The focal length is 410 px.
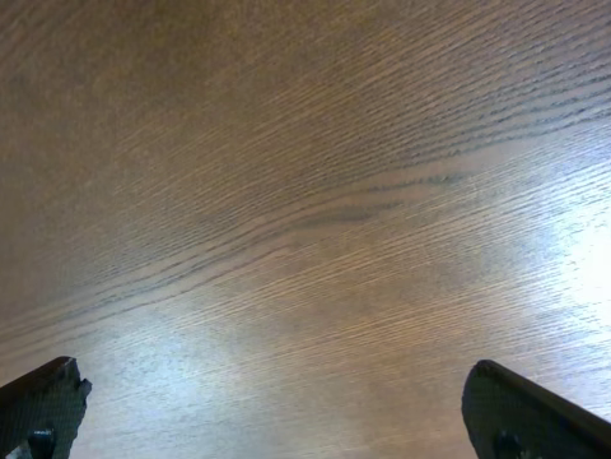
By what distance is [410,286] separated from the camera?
0.837 feet

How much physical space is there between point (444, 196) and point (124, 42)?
190 millimetres

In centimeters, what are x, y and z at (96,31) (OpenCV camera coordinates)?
(-11.2, -10.6, 21.0)

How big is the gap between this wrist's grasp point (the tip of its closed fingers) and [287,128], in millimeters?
155

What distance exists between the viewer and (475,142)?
0.213 m

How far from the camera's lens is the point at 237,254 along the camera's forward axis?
0.261 metres

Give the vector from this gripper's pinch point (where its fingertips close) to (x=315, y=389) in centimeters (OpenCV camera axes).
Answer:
(1.4, 8.3, 21.1)

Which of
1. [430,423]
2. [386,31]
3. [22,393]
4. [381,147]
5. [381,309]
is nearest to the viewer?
[22,393]

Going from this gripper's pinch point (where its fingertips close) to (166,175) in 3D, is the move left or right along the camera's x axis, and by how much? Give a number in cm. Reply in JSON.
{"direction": "left", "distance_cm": 7.6}

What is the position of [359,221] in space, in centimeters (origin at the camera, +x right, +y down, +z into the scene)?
(3.0, -0.5, 24.0)

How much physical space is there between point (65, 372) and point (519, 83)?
0.700ft

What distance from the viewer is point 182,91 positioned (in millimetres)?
219

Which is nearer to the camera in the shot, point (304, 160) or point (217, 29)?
point (217, 29)

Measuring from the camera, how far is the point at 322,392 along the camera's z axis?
0.305m

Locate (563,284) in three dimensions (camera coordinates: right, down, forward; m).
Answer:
(0.144, 0.031, 0.242)

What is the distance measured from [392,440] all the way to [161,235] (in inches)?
9.06

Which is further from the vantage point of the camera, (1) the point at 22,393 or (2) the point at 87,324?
(2) the point at 87,324

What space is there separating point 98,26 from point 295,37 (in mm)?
106

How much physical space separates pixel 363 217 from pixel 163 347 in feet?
0.606

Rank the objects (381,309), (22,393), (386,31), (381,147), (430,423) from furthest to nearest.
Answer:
(430,423), (381,309), (381,147), (386,31), (22,393)

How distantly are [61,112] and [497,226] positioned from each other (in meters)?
0.257

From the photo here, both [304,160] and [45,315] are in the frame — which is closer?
[304,160]

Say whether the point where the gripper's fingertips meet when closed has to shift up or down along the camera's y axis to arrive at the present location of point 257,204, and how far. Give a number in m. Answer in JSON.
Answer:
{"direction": "up", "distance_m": 0.049}

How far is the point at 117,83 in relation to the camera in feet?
0.726

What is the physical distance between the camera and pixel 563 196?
22.0cm

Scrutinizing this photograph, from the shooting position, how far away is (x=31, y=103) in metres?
0.233

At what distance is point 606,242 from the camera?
22.8cm
